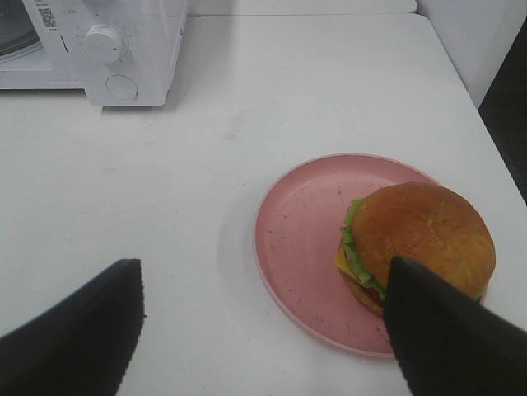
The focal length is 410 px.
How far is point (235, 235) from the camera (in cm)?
41.1
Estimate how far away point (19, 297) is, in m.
0.373
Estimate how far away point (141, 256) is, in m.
0.398
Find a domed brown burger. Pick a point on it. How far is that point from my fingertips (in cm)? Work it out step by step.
Where the fingertips would meet: at (264, 288), depth ~ 12.0 cm
Domed brown burger: at (416, 240), depth ~ 29.9 cm
Ahead = object depth - fingertip depth = 29.9 - 12.0 = 17.9 cm
Right of the fingertips ~ 11.0 cm
Down from the fingertips ~ 1.1 cm
Straight-line distance = sqrt(ahead**2 + right**2 + down**2) = sqrt(17.9**2 + 11.0**2 + 1.1**2) = 21.0 cm
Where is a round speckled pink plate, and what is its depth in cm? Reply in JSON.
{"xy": [301, 240], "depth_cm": 39.8}
